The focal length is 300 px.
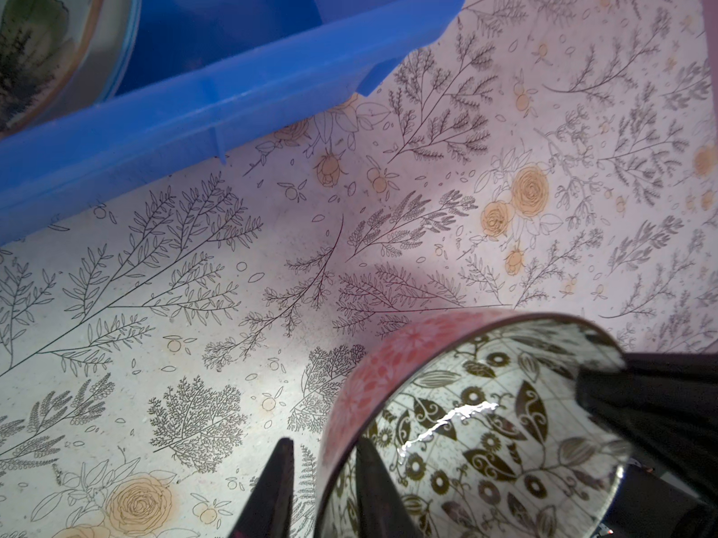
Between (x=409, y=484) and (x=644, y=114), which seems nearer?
(x=409, y=484)

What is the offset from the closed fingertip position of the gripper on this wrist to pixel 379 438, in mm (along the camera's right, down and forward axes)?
(20, 16, 43)

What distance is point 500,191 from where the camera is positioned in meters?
0.261

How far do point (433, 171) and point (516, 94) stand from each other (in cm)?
9.4

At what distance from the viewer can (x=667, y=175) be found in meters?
0.334

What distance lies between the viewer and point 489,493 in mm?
139

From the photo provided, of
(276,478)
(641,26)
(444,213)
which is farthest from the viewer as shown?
(641,26)

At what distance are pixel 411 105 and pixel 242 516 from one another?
0.780ft

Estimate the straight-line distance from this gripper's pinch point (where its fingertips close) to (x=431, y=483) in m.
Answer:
0.078

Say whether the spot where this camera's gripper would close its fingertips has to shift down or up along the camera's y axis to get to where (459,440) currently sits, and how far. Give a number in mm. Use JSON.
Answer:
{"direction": "down", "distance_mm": 22}

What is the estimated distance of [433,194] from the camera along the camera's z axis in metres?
0.238

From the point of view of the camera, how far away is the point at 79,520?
16.1 centimetres

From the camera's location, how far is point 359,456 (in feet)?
0.255

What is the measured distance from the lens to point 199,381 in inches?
7.21

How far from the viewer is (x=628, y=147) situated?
310 mm

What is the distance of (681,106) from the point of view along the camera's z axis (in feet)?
1.091

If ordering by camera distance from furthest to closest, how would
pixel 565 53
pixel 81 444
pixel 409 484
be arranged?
pixel 565 53 → pixel 81 444 → pixel 409 484

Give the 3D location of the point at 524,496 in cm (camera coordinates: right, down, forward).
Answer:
(7.0, 9.2, 13.5)

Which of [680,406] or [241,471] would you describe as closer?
[680,406]

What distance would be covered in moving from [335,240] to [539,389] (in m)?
0.137

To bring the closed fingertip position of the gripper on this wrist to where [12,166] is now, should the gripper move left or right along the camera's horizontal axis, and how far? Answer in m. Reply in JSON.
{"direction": "left", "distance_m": 0.083}

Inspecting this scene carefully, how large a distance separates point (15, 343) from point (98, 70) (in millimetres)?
145

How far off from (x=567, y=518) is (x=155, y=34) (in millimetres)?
290

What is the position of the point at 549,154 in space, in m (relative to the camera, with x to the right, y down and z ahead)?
(0.157, -0.089, 0.277)

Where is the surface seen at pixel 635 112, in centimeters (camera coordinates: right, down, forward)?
(24.7, -13.1, 31.0)

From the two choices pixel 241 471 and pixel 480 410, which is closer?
pixel 480 410

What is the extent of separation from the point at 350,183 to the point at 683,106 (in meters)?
0.347
